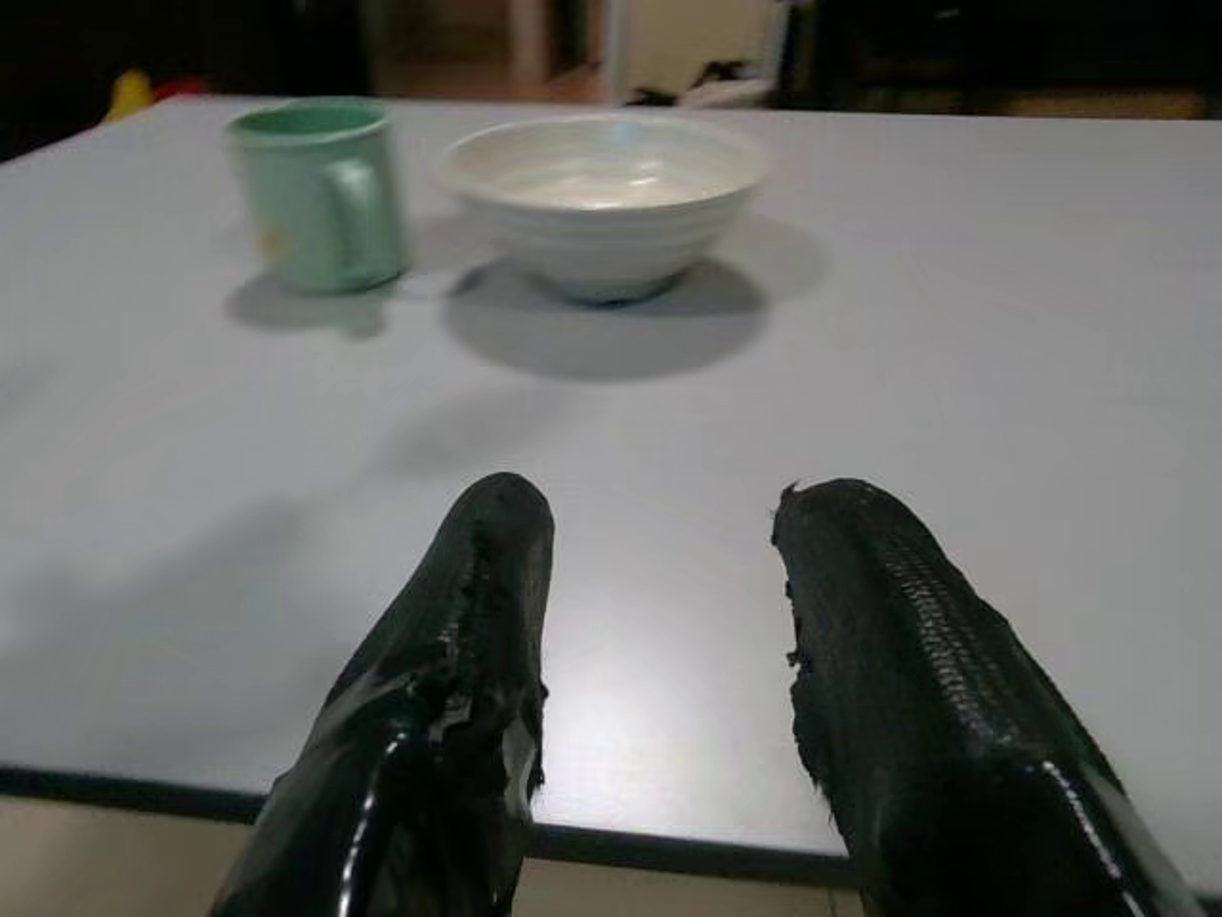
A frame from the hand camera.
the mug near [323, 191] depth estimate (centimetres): 36.7
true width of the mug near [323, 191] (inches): 2.8
